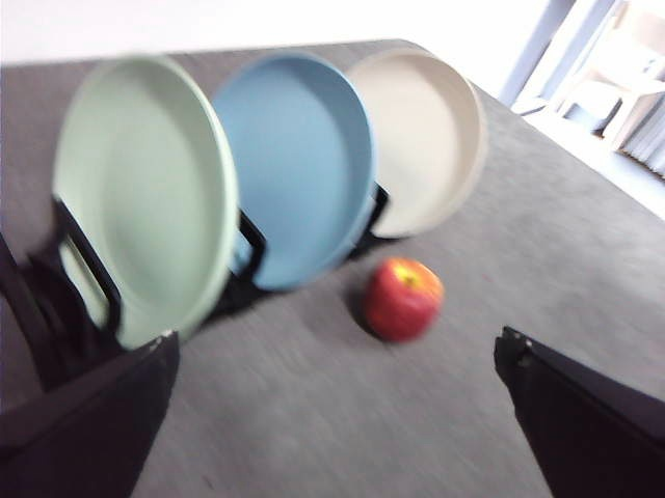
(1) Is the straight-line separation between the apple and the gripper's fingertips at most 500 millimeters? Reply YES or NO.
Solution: YES
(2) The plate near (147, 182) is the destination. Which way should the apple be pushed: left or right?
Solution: left
